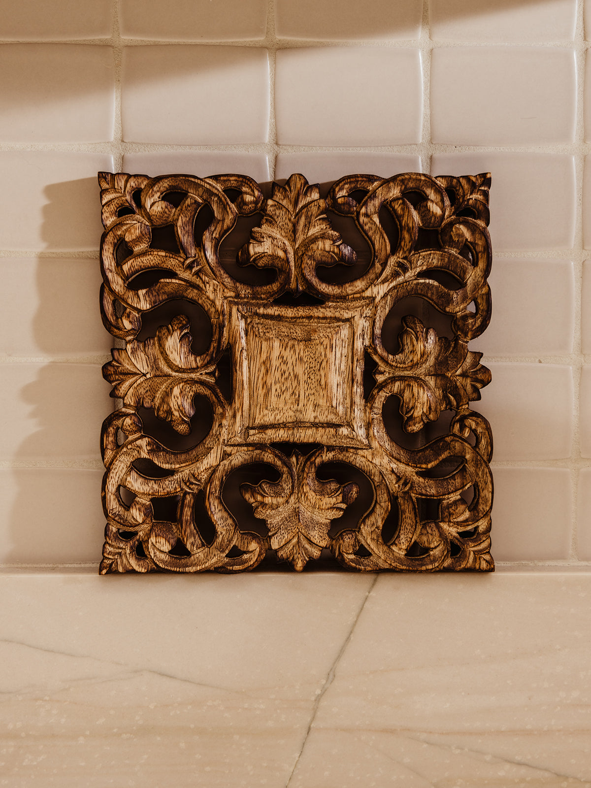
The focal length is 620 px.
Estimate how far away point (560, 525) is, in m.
0.34
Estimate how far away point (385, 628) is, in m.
0.32
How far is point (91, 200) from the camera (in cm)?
32.5
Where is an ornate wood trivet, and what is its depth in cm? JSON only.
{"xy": [295, 374], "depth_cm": 31.6}
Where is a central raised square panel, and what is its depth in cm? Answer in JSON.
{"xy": [298, 374], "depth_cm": 31.6}
